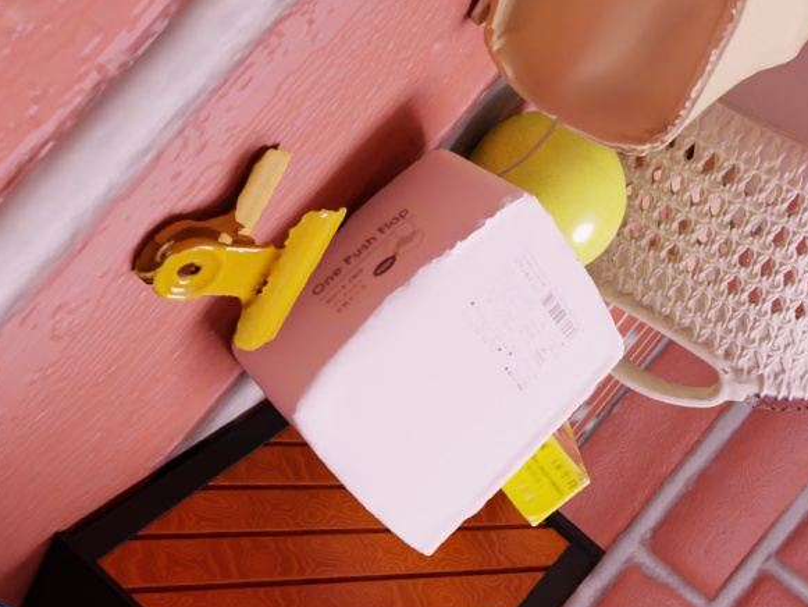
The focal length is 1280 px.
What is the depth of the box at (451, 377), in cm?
45.2
